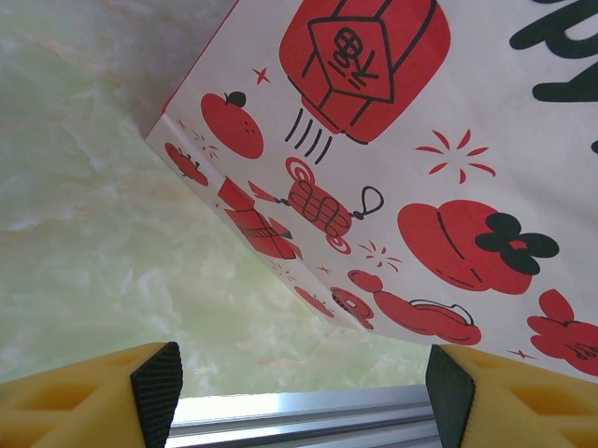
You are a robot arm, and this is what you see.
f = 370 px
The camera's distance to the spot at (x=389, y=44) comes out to 9.9 centimetres.
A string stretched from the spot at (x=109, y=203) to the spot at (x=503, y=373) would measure 24.0 centimetres.
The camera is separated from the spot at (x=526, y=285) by 13.8 centimetres.
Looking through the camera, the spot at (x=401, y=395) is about 37.3 centimetres away.
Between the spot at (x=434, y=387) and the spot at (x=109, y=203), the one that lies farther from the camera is the spot at (x=109, y=203).
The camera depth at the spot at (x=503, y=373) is 7.2 centimetres.
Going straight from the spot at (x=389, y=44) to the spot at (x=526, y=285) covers 10.2 centimetres.
